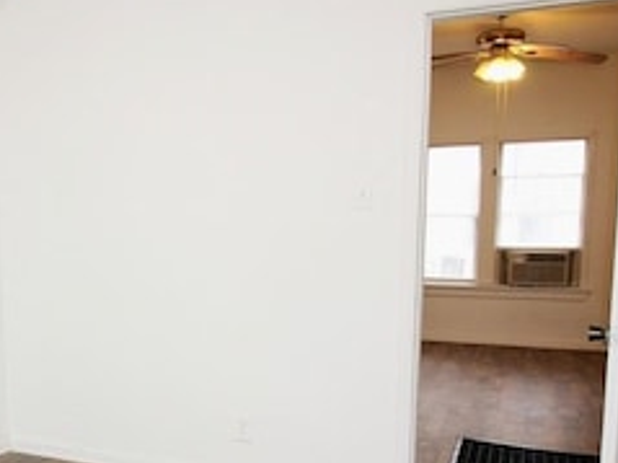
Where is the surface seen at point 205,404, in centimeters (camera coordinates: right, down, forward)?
(-54, 90, 384)

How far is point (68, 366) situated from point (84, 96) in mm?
1505

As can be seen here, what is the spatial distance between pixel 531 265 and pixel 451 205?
0.96 meters

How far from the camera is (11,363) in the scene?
413 cm

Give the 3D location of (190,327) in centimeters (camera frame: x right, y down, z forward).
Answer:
(-63, 50, 386)

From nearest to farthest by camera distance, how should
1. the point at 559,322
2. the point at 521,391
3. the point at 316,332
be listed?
the point at 316,332, the point at 521,391, the point at 559,322

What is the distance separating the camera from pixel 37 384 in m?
4.10

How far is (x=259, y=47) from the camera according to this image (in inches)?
147

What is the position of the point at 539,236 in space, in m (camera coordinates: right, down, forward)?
(2.10, 0.10, 8.24)

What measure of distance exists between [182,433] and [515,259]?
5.04 meters

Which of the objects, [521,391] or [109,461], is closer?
[109,461]

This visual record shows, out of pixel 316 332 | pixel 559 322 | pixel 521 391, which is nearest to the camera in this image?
pixel 316 332

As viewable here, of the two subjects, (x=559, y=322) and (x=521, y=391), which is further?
(x=559, y=322)

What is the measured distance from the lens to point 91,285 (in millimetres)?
4012

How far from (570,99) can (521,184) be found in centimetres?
86

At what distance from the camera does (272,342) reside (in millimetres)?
3740

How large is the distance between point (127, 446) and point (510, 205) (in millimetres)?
5356

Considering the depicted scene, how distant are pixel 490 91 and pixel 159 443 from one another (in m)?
5.50

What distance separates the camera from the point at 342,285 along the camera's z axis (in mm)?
3631

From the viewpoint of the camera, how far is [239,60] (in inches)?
148

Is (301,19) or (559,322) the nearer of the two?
(301,19)

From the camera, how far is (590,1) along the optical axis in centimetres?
347

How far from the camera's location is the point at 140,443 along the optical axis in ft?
12.9
